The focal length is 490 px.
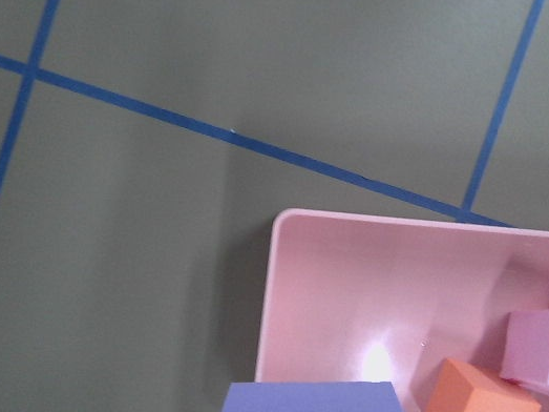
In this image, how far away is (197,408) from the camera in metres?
0.421

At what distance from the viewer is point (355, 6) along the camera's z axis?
1.351 feet

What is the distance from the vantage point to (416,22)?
1.364 ft

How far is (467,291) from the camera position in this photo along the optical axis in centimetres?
43.0

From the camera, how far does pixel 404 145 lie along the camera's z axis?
421 millimetres

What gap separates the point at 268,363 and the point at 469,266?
0.645ft

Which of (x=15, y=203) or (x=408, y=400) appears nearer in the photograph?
(x=15, y=203)

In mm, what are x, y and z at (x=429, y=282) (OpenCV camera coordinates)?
(137, 67, 428)

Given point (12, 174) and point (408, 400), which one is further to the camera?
point (408, 400)

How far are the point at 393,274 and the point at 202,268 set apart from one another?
16.6 centimetres

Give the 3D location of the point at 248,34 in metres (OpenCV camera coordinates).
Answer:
(-0.022, -0.143, 0.408)

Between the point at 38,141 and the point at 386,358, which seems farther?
the point at 386,358

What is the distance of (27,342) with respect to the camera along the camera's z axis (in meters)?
0.413

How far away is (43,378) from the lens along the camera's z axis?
1.363 ft

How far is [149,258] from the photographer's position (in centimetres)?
41.3

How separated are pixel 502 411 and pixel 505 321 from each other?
0.287ft

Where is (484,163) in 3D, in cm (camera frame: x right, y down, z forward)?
(18.4, -3.7, 42.7)

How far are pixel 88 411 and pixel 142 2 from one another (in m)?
0.347

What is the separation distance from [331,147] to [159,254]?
6.79 inches

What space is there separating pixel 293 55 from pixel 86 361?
313 mm

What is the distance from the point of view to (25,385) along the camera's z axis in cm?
41.5
